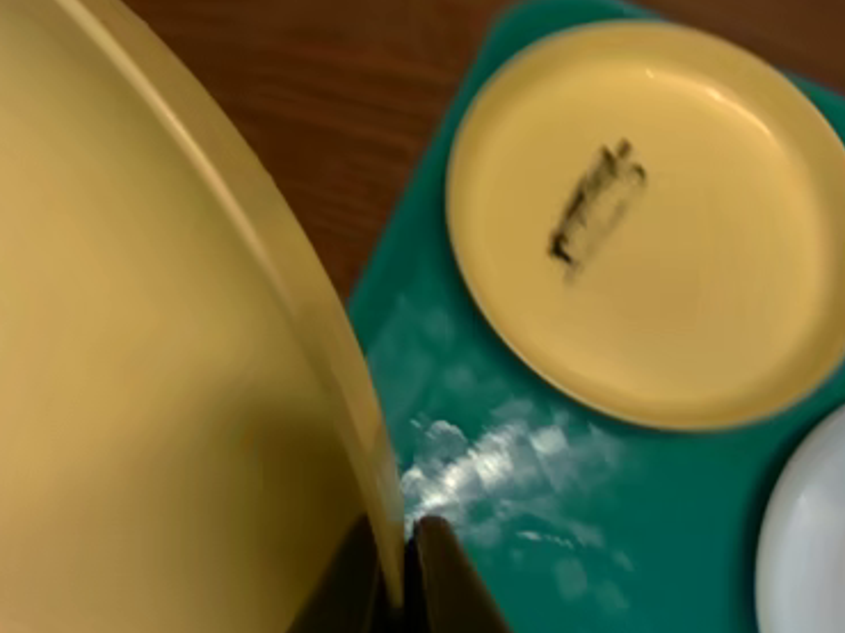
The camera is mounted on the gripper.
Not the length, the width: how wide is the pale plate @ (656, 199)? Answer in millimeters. 187 mm.
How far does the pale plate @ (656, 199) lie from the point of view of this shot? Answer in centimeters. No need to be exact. 33 cm.
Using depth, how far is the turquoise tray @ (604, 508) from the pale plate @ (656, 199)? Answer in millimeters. 138 mm.
